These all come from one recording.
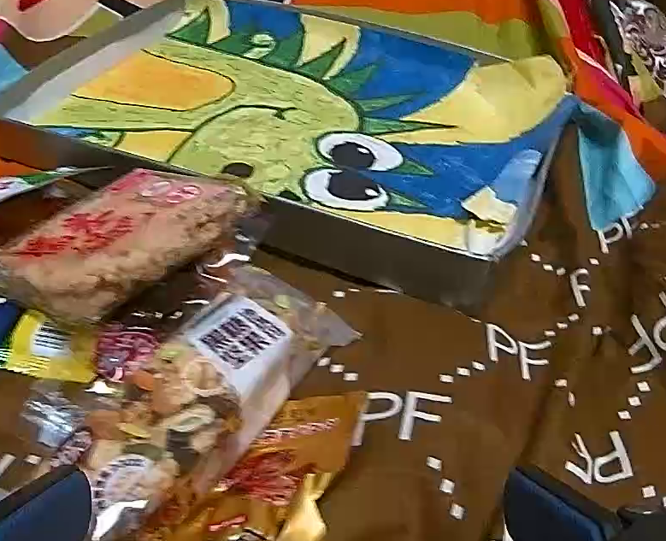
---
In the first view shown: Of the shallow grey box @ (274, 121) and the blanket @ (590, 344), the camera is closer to the blanket.
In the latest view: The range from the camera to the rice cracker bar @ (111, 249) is 0.23 m.
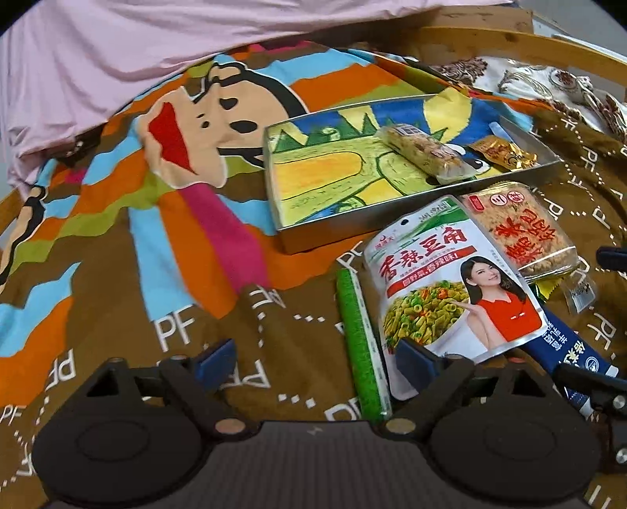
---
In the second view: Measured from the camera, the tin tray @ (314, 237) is 0.26 m away.
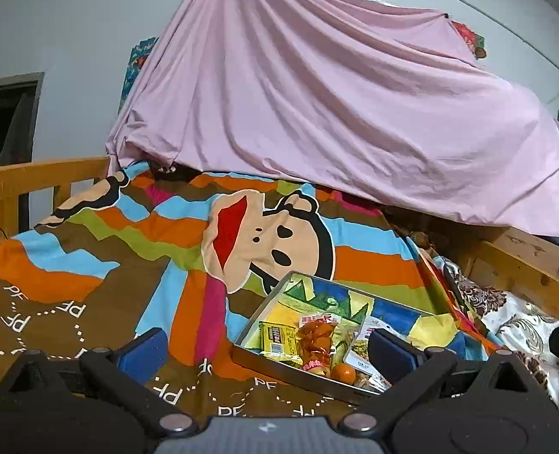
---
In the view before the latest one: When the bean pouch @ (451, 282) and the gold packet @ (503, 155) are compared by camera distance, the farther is the gold packet.
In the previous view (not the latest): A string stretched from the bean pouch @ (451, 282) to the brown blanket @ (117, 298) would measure 0.24 m.
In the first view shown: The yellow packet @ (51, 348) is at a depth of 0.23 m.
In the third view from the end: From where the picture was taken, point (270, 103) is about 0.44 m away.
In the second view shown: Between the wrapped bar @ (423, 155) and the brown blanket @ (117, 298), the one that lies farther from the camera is the wrapped bar.
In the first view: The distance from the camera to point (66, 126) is 0.41 m.
